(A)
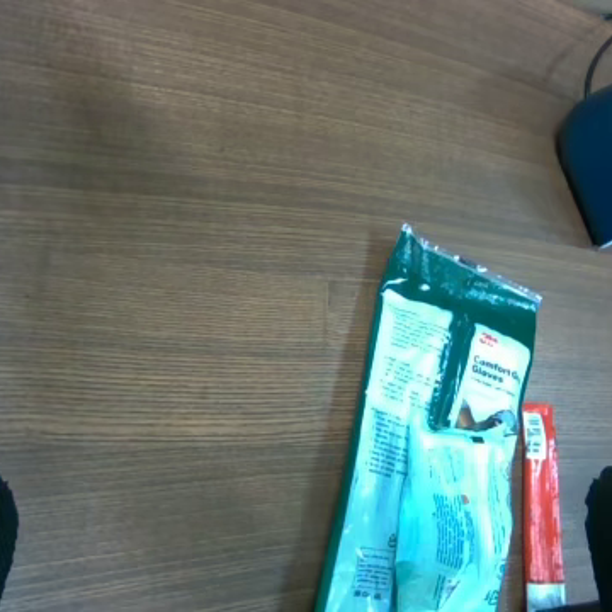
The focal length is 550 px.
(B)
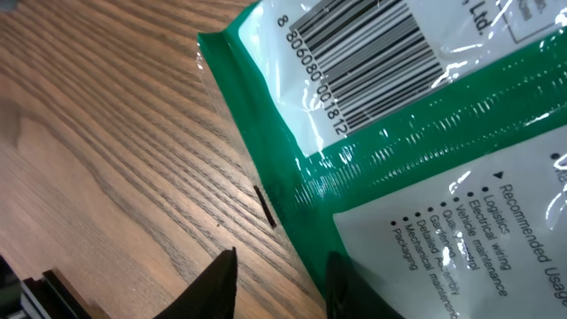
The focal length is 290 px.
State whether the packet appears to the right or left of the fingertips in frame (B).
Right
